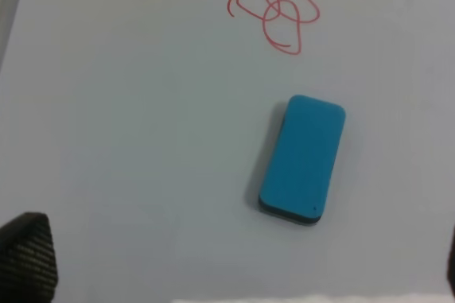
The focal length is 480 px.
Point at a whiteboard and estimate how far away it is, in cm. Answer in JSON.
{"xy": [141, 98], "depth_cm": 43.5}
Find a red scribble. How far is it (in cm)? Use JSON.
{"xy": [274, 4], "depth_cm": 48.9}
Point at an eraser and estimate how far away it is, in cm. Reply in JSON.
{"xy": [293, 192], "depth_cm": 38.4}
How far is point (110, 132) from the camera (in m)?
0.418
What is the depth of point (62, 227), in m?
0.378
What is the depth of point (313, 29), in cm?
47.6
